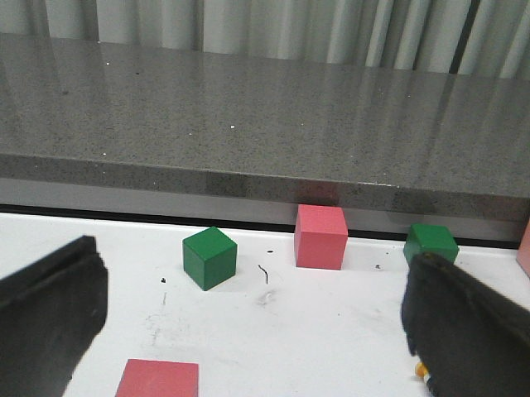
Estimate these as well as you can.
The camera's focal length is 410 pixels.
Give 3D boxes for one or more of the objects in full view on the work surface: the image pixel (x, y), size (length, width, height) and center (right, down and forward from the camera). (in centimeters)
- green block: [209, 255]; [4.8, 4.7, 4.8]; [-6.8, 7.6, 49.4] cm

